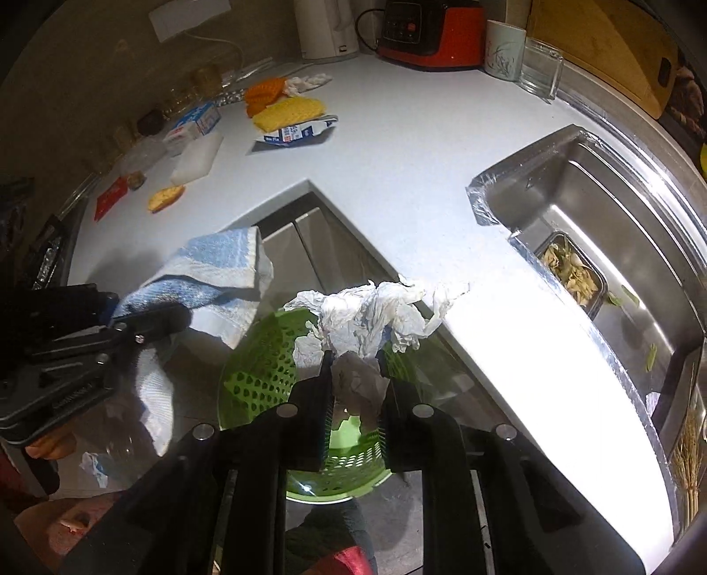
What depth would a depth sensor at the camera report for the point at <320, 245>? Reply in plain English. The z-distance from the camera to the point at <320, 245> is 362 mm.
How far off is the point at <132, 190> from whoever took this picture? Reply in plain English. The distance between the camera and the point at <132, 190> comes out to 331 mm.
Give me the range from the camera to the point at <288, 136>. Reply in plain English. The depth of the point at <288, 136> is 294 mm.
The point at <332, 92>: less than 500 mm from camera? Write 1 for yes and 0 for no. 1
Depth estimate for the point at <412, 214>, please. Reply in plain English. Along the camera's viewing axis, the point at <412, 214> is 218 mm out.
Please verify whether the lens is less than 400 mm from the point at <504, 237>. Write 1 for yes and 0 for no. 1
Work out how far the point at <288, 136> is from the point at <132, 190>. Reply in plain English. A string stretched from the point at <288, 136> to the point at <132, 190> would measure 303 mm.
